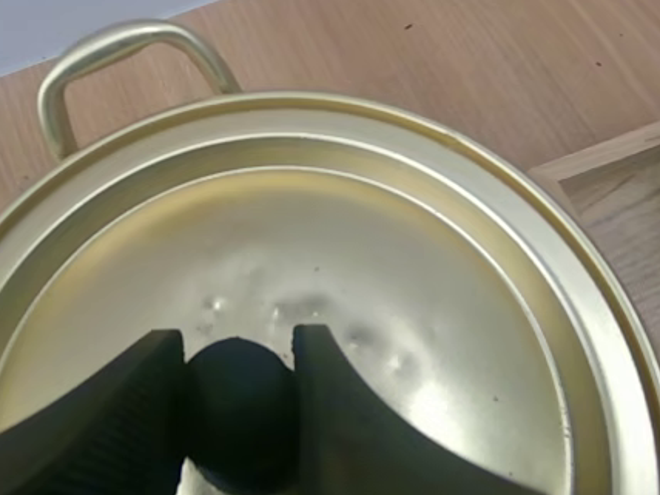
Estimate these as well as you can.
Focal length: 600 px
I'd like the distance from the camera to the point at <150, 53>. 10.6 inches
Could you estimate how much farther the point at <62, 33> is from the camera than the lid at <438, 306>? 5.0 inches
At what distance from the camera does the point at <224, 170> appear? 6.2 inches
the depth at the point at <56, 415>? 3.4 inches
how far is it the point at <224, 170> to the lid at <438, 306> 2.5 inches
